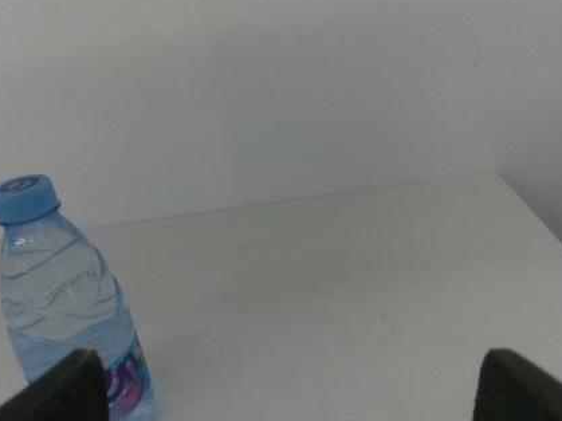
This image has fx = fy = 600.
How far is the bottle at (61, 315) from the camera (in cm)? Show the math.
True span ~ 6.3 cm
Edge pixels: (8, 337), (121, 292)
Span in the image = sqrt((121 - 8)**2 + (337 - 292)**2) = 122 px
Depth = focal length * true span / span in the image = 600 * 6.3 / 122 = 31.0 cm
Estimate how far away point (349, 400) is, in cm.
36.3
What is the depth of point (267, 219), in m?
0.62
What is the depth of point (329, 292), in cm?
47.5
